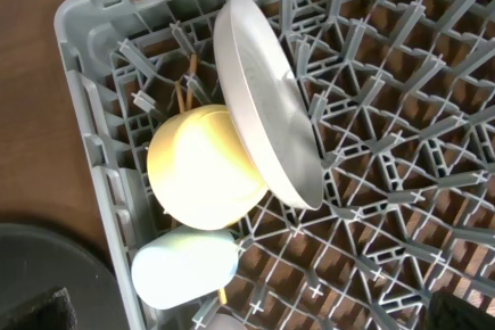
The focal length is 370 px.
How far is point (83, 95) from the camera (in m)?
0.348
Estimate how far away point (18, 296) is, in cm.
43.7
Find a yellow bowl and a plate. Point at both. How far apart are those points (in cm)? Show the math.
Yellow bowl: at (206, 180), depth ≈ 31.5 cm
Plate: at (246, 84), depth ≈ 22.6 cm
Gap across the image ≈ 6.9 cm
Depth gap = 31.5 − 22.6 = 8.9 cm
Distance = √(gap across the image² + depth gap²) = √(6.9² + 8.9²) = 11.3 cm
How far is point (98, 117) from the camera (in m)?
0.366
